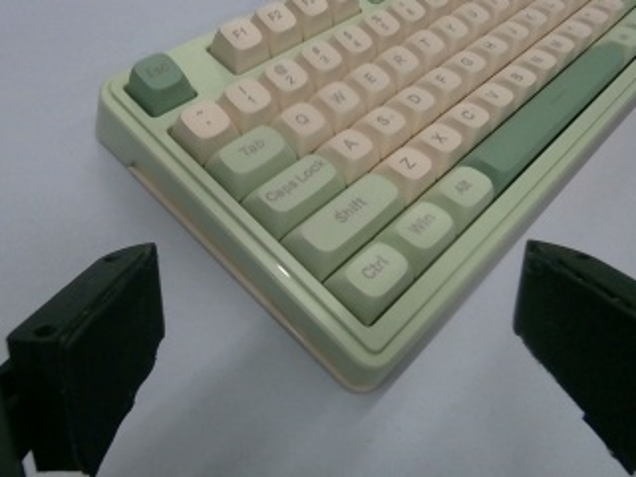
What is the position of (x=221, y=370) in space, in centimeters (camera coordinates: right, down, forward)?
(-3.0, 4.1, 13.3)

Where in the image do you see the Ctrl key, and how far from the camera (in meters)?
[378, 271], 0.127 meters

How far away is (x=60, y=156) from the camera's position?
172 mm

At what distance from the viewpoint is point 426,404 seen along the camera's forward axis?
13.5cm

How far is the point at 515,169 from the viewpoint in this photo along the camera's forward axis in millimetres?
159

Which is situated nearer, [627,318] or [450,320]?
[627,318]

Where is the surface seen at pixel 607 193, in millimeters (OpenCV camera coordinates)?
(126, -20, 195)

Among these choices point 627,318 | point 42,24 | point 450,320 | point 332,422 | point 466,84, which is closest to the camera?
point 627,318

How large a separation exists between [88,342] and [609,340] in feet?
0.275

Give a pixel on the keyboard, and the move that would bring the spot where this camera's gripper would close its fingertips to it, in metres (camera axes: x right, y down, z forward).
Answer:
(390, 150), offset (0.023, -0.040, 0.044)

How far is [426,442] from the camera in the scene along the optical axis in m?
0.129

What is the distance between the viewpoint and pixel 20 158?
0.169 metres

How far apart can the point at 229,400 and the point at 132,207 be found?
82 mm

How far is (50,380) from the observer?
0.060 meters

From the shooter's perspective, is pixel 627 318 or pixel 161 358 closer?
pixel 627 318

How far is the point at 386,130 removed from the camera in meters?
0.157

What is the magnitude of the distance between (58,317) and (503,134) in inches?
6.25

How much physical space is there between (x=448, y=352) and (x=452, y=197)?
2.02 inches

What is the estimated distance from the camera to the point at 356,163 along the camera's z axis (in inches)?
5.83
